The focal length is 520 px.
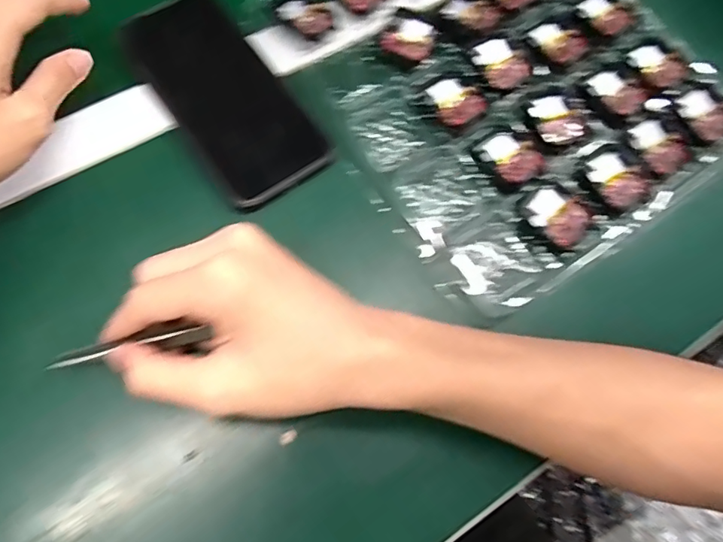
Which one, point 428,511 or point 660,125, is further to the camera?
point 660,125

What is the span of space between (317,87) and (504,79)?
13.8 centimetres

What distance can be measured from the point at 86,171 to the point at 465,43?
283mm

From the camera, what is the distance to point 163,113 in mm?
331

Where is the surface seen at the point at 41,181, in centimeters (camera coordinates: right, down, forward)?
(-19.5, -5.4, 29.7)

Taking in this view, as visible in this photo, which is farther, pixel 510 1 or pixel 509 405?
pixel 510 1

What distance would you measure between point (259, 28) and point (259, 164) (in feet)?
0.35

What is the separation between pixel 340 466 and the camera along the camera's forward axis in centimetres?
31.0

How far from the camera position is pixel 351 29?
1.235 feet

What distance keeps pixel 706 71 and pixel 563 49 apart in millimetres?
107

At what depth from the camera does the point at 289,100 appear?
13.63 inches

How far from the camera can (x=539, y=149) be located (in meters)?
0.37

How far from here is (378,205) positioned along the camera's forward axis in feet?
1.12

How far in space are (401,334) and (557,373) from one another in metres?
0.08

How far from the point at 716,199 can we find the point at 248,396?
59.4 cm

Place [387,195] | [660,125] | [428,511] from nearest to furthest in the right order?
[428,511] < [387,195] < [660,125]

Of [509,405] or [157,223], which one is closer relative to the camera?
[509,405]

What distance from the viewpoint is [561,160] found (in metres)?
0.37

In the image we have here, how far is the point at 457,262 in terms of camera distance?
1.079 ft

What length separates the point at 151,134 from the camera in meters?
0.33

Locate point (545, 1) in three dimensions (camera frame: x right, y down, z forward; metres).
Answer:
(0.140, -0.209, 0.421)

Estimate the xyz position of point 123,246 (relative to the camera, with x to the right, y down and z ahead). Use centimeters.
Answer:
(-15.4, -1.5, 32.2)

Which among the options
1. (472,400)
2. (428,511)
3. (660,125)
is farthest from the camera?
(660,125)
